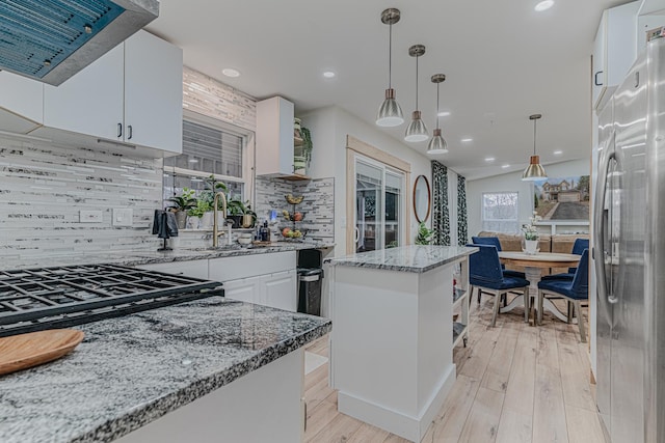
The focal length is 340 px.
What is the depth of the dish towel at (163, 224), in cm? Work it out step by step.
Edges: (165, 210), (165, 238)
Real size ≈ 21.8 cm
Size in the image = 238 - 210 = 28 px
Depth = focal length * real size / size in the image = 340 * 21.8 / 28 = 264.7 cm
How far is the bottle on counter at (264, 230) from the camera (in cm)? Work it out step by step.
Edges: (266, 219), (266, 241)
Real size ≈ 23.0 cm
Size in the image = 241 - 219 = 22 px
Depth = focal length * real size / size in the image = 340 * 23.0 / 22 = 355.5 cm
